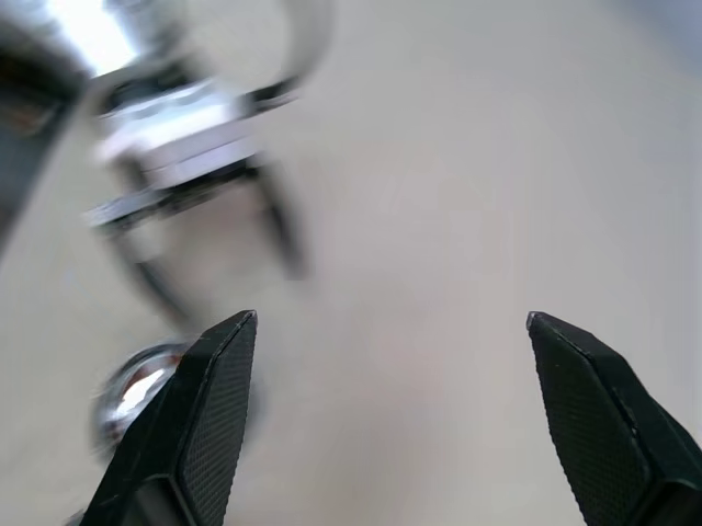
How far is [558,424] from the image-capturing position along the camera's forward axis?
8.7cm

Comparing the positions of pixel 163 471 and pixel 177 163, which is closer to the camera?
pixel 163 471

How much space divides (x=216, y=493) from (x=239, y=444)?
0.049ft

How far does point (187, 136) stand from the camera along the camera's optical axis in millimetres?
207

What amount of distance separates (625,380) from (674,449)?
0.042 feet

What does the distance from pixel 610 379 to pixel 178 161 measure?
0.197 metres

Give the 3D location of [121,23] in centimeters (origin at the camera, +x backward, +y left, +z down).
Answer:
(-25.6, 13.2, -14.3)

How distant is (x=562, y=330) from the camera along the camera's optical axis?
0.090m

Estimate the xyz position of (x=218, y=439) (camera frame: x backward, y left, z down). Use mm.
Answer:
(-76, 22, 31)

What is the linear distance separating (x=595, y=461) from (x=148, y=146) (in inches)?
8.14

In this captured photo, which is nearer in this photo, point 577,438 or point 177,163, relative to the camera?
point 577,438

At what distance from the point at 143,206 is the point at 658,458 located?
255 mm

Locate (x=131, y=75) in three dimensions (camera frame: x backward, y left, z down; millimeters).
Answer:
(-252, 124, -111)

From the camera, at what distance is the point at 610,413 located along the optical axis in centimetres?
7.0

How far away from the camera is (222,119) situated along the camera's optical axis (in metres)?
0.214

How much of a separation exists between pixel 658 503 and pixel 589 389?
19 millimetres

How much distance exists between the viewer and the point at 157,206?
0.828ft

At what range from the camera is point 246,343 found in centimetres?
9.8

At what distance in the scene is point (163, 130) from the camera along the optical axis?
0.671 feet

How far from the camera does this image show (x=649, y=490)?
0.061m
